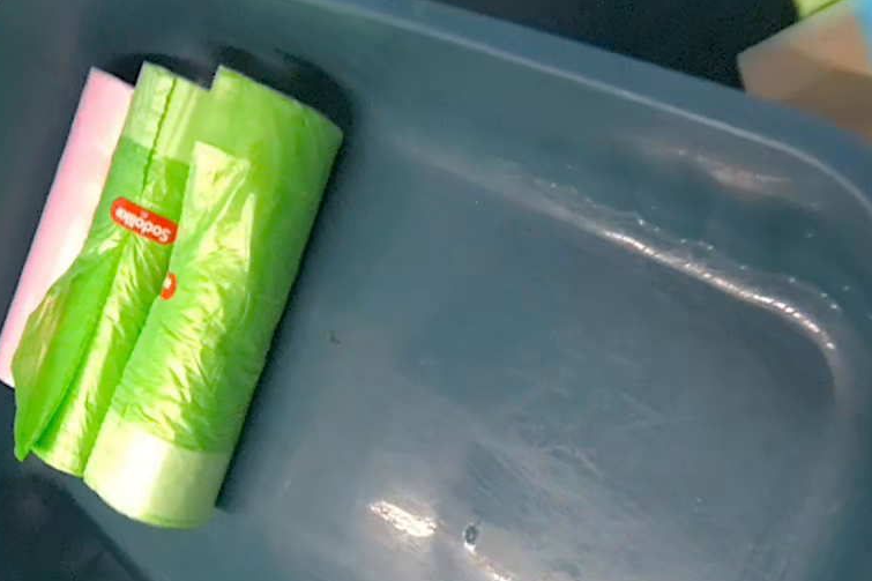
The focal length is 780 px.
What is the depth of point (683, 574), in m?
0.218
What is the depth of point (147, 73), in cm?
28.3
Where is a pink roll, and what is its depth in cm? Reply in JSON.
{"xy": [77, 185], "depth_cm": 31.2}
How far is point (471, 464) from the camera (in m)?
0.254
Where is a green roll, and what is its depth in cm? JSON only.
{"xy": [262, 156], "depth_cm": 26.0}
